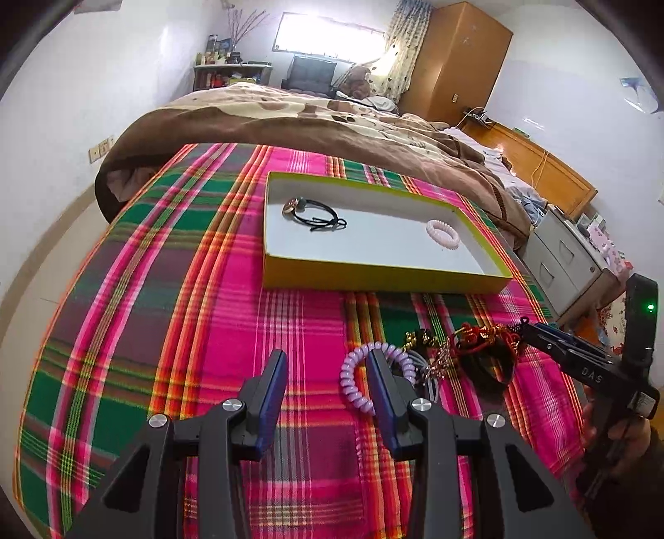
Q: farther from camera: pixel (x=247, y=344) or pixel (x=201, y=122)?
A: Pixel (x=201, y=122)
Q: For this image, is the camera closer to pixel (x=307, y=316) or not, when compared with pixel (x=421, y=177)? (Y/N)
A: Y
Q: Work out whether pixel (x=139, y=175) or pixel (x=377, y=475) is the more distant one.
A: Pixel (x=139, y=175)
Q: How far into the scene is pixel (x=506, y=231), counting from the camera? A rough figure will do.
A: Approximately 858 millimetres
Q: How far is pixel (x=421, y=177) from pixel (x=139, y=175)? A rough figure will do.
A: Approximately 934 millimetres
